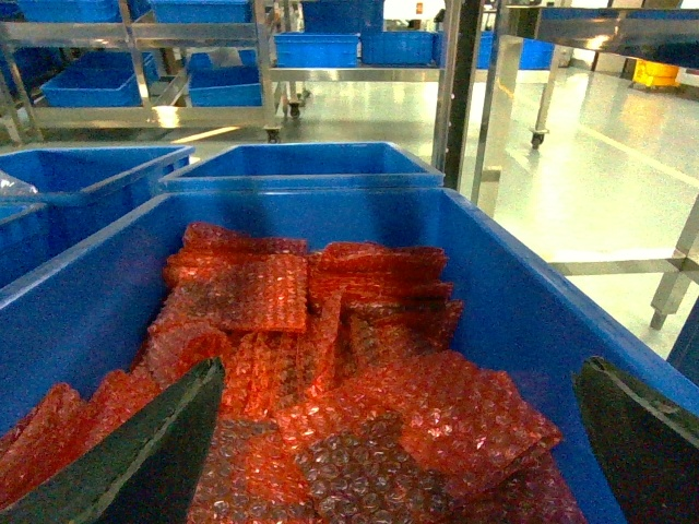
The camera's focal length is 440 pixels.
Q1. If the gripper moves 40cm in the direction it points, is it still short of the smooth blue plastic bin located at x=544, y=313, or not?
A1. No.

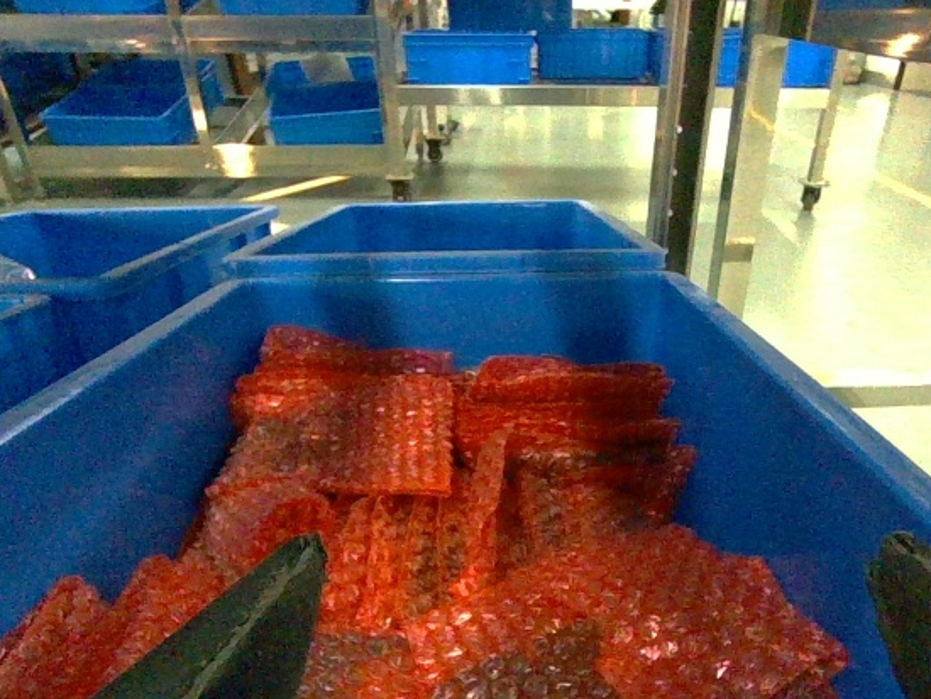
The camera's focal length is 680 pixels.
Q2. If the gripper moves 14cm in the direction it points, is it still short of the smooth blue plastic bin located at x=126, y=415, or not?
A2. Yes.

